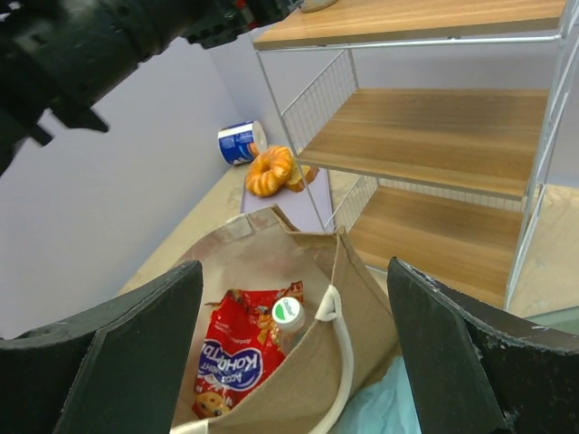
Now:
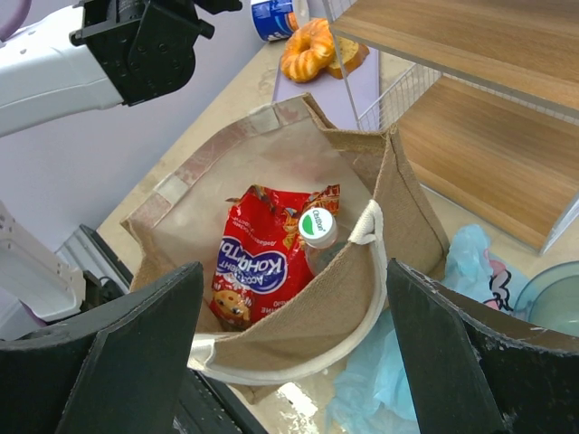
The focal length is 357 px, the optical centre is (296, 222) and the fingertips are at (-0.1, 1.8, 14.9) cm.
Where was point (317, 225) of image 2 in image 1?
[287, 311]
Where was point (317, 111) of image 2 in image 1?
[283, 218]
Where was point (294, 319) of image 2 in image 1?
[276, 393]
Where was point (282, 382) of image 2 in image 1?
out of view
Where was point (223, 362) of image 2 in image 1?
out of view
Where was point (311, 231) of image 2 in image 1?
[283, 317]
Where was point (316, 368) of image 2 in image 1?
out of view
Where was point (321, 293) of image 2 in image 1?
[297, 366]
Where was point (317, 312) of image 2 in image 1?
[296, 386]
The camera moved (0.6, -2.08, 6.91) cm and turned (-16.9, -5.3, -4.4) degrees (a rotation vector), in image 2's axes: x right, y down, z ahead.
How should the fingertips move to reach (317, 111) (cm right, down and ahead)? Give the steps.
Match in image 1: (283, 218)
Lens distortion: small
Without the rotation = (283, 218) rotated by (16.9, 5.3, 4.4) degrees = (321, 109)
Disparity in x = 321 - 317 = 4 px, too small to triangulate
Depth by eye ~ 37.1 cm
Right of the camera = (x - centre x) * depth / focal length = (317 - 296) * 37.1 / 357 = 2.2 cm
Down from the camera = (y - centre y) * depth / focal length = (111 - 222) * 37.1 / 357 = -11.5 cm
Offset = (right, down, depth) - fingertips = (2.2, -11.5, 37.1) - (-0.1, 1.8, 14.9) = (2.3, -13.3, 22.2) cm
Between the fingers? no
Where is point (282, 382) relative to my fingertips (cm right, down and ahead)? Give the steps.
Match in image 1: out of view, so can't triangulate
Depth by eye ~ 34.5 cm
Right of the camera = (x - centre x) * depth / focal length = (282 - 296) * 34.5 / 357 = -1.4 cm
Down from the camera = (y - centre y) * depth / focal length = (382 - 222) * 34.5 / 357 = 15.5 cm
Offset = (right, down, depth) - fingertips = (-1.4, 15.5, 34.5) - (-0.1, 1.8, 14.9) = (-1.3, 13.7, 19.6) cm
Between the fingers? no
